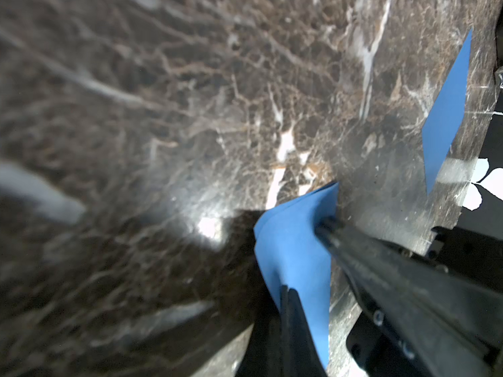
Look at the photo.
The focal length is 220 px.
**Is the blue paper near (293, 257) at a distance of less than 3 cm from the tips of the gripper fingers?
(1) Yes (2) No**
(1)

